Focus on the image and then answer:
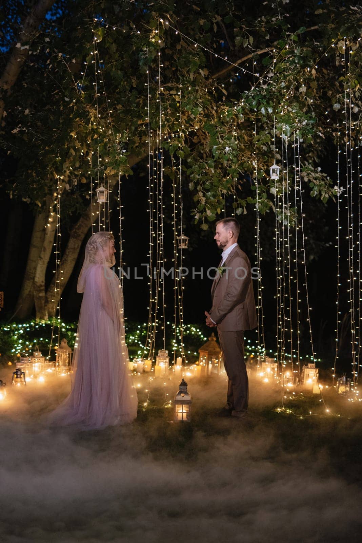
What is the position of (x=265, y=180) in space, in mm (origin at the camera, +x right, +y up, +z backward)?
(1254, 1360, -8031)

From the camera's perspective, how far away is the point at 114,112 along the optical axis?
5.54 metres

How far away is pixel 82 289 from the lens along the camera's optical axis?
16.1 feet

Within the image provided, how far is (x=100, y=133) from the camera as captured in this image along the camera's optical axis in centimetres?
539

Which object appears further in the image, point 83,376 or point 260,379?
point 260,379

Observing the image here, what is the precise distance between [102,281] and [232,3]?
2.89 m

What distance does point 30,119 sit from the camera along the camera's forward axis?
5.91 metres

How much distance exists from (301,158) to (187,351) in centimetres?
337

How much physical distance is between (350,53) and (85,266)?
9.75 feet

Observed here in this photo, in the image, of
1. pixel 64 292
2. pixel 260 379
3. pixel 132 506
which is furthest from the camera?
pixel 64 292

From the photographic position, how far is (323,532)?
110 inches

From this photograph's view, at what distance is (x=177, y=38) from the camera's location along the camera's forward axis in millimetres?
6129

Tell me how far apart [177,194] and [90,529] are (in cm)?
782

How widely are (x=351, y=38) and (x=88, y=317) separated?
3255 mm

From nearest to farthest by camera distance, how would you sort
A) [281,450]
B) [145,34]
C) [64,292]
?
[281,450] < [145,34] < [64,292]

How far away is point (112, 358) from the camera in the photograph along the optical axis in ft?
15.3

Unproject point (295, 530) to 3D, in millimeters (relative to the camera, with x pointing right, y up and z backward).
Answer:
(595, -1345, -2805)

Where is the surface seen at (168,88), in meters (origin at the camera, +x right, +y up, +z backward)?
(-0.15, 2.24, -6.62)

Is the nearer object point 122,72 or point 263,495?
point 263,495

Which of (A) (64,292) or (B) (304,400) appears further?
(A) (64,292)

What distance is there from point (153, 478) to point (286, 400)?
2.26 meters

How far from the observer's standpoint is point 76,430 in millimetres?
4316

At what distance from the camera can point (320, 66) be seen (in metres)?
6.77
